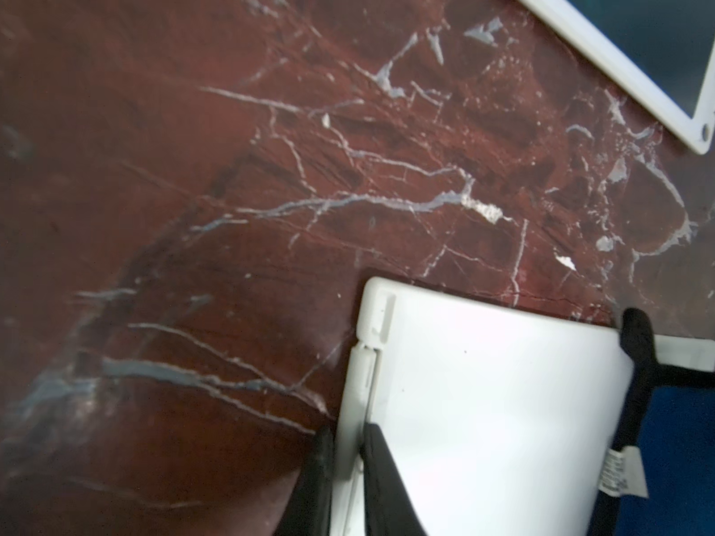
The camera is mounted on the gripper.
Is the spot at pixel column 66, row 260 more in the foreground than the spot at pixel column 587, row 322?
yes

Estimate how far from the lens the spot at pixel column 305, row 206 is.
approx. 86 mm

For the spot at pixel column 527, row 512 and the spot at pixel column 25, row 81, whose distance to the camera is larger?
the spot at pixel column 527, row 512

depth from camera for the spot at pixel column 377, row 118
approx. 92 mm

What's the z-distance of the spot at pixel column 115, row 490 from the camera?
approx. 75 mm

